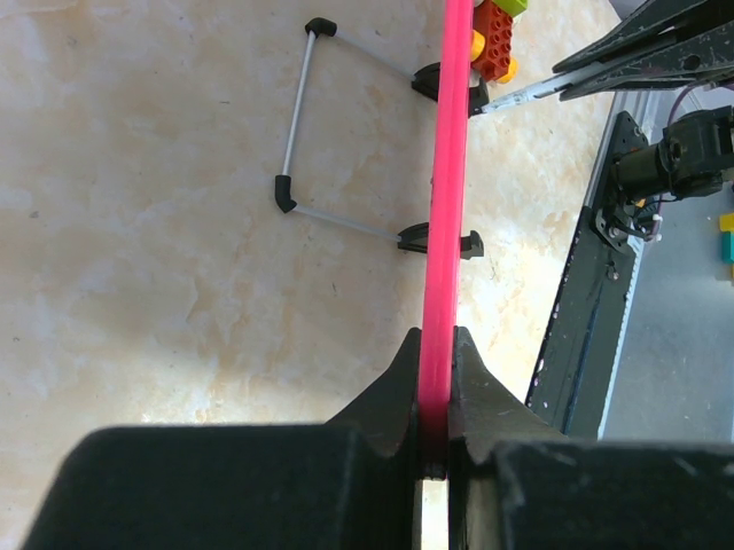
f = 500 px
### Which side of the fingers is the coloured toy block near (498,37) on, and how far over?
right: 5.8 centimeters

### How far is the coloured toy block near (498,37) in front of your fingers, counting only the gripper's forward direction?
roughly 40.3 centimeters

